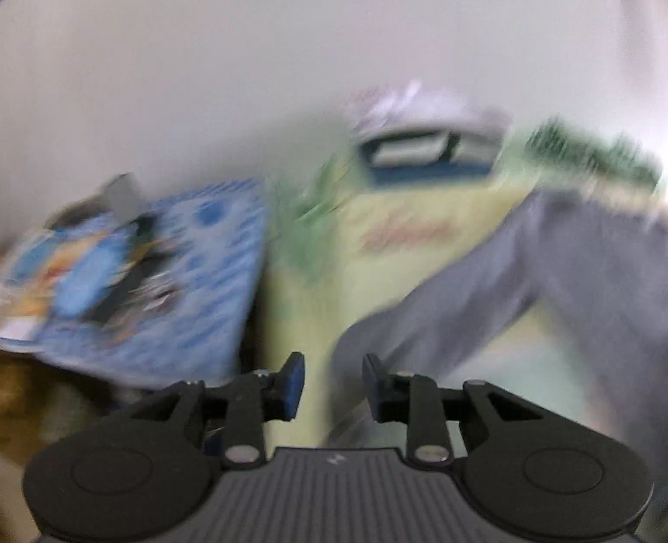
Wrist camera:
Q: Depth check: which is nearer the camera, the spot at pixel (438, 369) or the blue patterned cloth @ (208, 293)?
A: It's the spot at pixel (438, 369).
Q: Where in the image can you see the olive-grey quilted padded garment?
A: I can't answer that: there isn't an olive-grey quilted padded garment in the photo.
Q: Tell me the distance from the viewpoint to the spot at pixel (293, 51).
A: The camera is 53.5 centimetres from the spot at pixel (293, 51).
